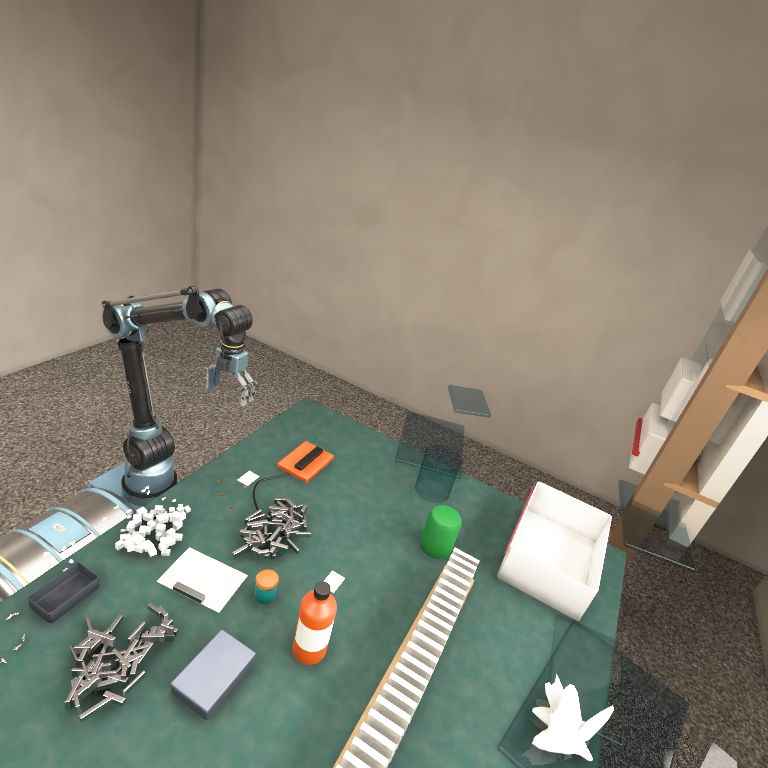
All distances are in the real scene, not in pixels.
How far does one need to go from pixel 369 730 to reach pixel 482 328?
271.2 centimetres

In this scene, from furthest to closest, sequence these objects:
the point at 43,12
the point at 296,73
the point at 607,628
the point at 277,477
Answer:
1. the point at 296,73
2. the point at 43,12
3. the point at 277,477
4. the point at 607,628

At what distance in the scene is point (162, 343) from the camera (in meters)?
4.184

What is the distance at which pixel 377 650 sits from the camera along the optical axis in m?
1.524

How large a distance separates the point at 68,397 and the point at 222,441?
3.463 feet

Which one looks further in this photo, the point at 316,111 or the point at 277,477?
the point at 316,111

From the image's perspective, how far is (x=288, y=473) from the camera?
6.812 ft

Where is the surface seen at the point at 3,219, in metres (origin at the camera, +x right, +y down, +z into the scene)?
(-2.230, -0.964, 3.057)

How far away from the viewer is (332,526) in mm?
1897

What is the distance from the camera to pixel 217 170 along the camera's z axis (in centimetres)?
407.5

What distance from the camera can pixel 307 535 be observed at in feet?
5.853

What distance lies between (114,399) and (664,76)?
3684 millimetres

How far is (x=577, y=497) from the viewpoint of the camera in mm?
3573

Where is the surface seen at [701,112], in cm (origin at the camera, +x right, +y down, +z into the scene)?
(157.8, -134.9, 259.3)

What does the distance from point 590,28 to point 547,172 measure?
27.50 inches

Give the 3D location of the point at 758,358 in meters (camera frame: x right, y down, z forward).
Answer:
(1.359, -0.093, 1.894)

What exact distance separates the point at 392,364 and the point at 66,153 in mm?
2517

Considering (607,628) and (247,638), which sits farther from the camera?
(607,628)

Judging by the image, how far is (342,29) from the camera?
324.2 cm

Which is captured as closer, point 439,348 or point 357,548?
point 357,548

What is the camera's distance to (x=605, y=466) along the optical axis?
3512mm

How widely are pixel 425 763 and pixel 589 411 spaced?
8.460 feet

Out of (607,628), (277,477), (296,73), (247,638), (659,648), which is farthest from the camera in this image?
(296,73)
